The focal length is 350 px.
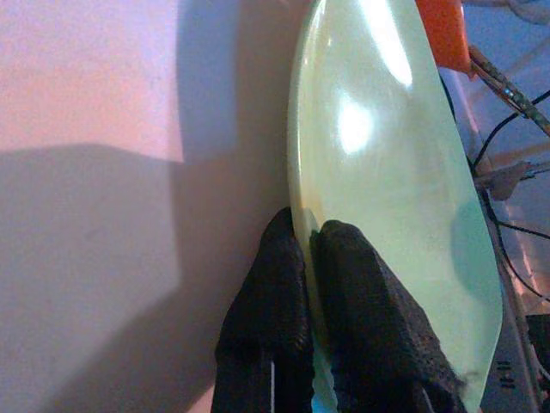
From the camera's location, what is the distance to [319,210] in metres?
0.096

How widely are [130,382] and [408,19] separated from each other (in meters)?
0.201

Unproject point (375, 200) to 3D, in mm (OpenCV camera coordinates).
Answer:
(41, -5, 140)

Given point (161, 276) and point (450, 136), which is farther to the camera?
point (450, 136)

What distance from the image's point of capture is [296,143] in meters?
0.087

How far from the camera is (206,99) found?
0.311 ft

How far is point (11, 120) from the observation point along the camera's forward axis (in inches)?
2.47

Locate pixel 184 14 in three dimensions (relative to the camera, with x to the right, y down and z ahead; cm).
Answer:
(-2.5, -5.6, 9.5)

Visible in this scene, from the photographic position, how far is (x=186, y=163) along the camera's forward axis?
0.285 ft

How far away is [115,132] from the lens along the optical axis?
76mm

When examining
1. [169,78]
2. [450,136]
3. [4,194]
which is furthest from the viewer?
[450,136]

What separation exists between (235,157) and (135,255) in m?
0.038

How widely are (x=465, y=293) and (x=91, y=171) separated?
0.204 metres

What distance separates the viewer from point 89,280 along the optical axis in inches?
2.66

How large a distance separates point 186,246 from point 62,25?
54 mm

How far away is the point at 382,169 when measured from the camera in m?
0.151

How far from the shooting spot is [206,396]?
78 millimetres

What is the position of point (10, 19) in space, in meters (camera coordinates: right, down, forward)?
(-0.050, -0.037, 0.065)

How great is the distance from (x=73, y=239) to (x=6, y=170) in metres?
0.016

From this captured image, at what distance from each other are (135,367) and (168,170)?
43 millimetres

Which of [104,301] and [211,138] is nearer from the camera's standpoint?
[104,301]

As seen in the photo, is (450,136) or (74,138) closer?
(74,138)

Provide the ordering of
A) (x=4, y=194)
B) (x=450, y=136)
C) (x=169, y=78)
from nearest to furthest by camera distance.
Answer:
(x=4, y=194)
(x=169, y=78)
(x=450, y=136)
